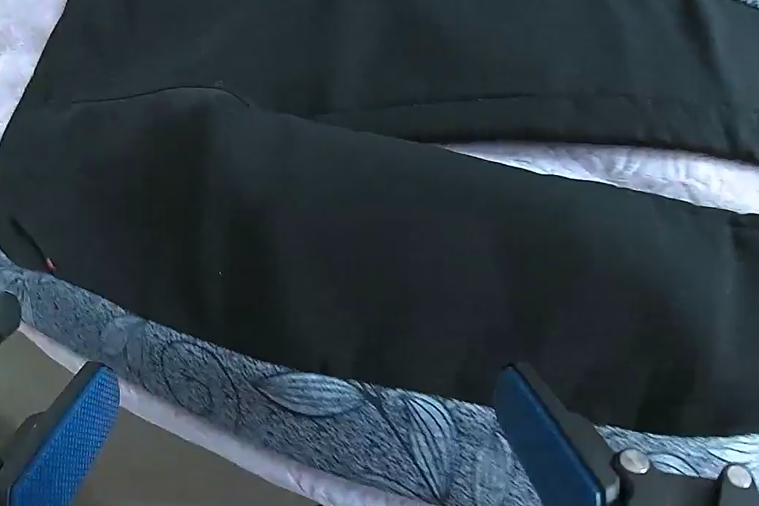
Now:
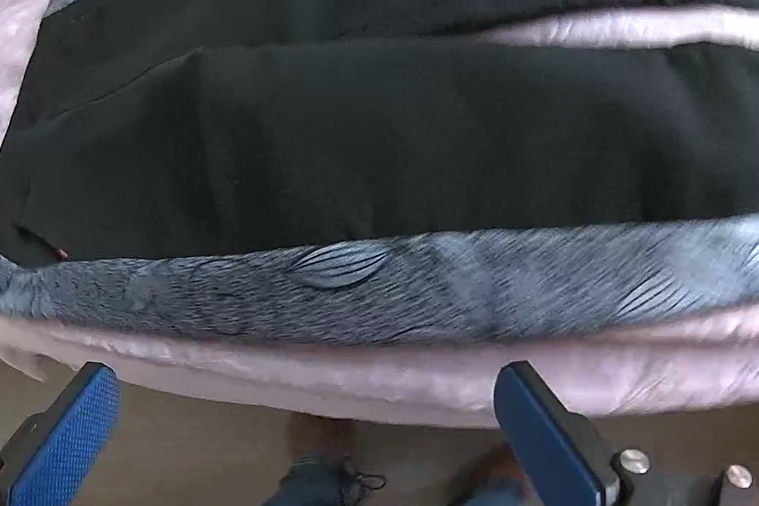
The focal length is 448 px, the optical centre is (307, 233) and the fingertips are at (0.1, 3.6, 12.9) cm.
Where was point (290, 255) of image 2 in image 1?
[261, 369]
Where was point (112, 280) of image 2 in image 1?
[89, 318]
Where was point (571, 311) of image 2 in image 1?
[526, 501]
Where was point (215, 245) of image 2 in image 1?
[192, 326]
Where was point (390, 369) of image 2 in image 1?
[338, 491]
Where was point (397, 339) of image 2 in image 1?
[349, 476]
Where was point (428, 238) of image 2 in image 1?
[405, 395]
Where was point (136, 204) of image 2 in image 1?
[121, 246]
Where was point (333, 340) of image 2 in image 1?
[289, 454]
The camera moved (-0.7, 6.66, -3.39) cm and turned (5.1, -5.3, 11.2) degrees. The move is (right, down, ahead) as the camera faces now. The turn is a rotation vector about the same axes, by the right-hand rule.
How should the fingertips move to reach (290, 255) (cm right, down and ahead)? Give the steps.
Same point in image 1: (261, 369)
Lens distortion: small
Without the rotation = (261, 369) rotated by (-5.1, 5.3, -11.2) degrees = (334, 416)
Shift in y = 416 - 255 = 161 px
Pixels from centre = 416 - 233 = 183 px
Depth = (focal length * move down - pixels from centre * move ahead) / shift = (448 * 6.66 - 183 * (-3.39)) / 161 = (2983.68 - (-620.37)) / 161 = 3604.05 / 161 = 22.4 cm
Right of the camera = (x - centre x) * depth / focal length = (290 - 307) * 22.4 / 448 = -0.8 cm
Down from the camera = (y - centre y) * depth / focal length = (255 - 233) * 22.4 / 448 = 1.1 cm
Offset = (right, down, depth) - fingertips = (-0.8, 1.1, 22.4) - (0.1, 3.6, 12.9) = (-0.9, -2.5, 9.5) cm
Would closing now pinch that exact spot? no
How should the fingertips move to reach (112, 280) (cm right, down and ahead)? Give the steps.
Same point in image 1: (89, 318)
Lens distortion: too large to triangulate
Depth by eye: about 27.4 cm
Right of the camera: about -12.9 cm
Down from the camera: about 3.1 cm
Offset = (right, down, depth) - fingertips = (-12.9, 3.1, 27.4) - (0.1, 3.6, 12.9) = (-13.0, -0.5, 14.5) cm
Would closing now pinch that exact spot? no
